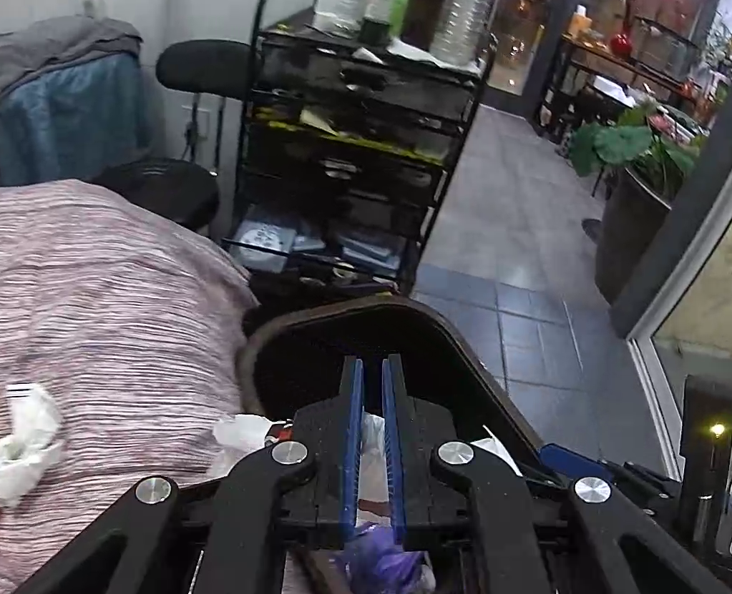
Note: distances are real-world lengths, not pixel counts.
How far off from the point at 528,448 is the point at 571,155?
184.4 cm

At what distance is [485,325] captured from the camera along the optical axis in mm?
1445

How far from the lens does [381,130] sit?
63.0 cm

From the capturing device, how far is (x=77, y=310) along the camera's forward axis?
0.258 m

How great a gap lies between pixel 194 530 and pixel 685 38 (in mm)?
4975

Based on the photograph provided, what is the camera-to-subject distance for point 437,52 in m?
0.574

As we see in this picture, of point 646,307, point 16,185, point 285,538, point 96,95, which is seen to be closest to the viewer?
point 285,538

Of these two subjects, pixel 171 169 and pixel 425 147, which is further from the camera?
pixel 171 169

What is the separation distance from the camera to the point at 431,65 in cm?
54.7

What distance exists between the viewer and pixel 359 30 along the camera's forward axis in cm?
56.8

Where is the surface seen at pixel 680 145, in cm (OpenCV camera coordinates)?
(156.5, -71.7, 167.7)

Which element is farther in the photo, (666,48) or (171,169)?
(666,48)

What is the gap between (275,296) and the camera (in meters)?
0.674

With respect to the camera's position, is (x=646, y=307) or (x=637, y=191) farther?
(x=637, y=191)

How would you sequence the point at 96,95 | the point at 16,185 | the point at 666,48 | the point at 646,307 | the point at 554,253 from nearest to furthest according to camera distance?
the point at 16,185 < the point at 96,95 < the point at 646,307 < the point at 554,253 < the point at 666,48

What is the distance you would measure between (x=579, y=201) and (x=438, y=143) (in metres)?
2.421

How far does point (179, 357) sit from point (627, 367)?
1591mm

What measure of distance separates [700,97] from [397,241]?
4.110 meters

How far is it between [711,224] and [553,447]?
129.1cm

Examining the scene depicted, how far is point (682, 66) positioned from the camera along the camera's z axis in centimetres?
304.7

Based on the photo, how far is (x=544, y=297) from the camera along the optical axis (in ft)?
5.348

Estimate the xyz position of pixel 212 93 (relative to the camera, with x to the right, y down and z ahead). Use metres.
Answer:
(-0.354, -0.458, 0.882)

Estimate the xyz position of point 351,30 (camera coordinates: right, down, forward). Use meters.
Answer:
(-0.023, -0.397, 0.570)
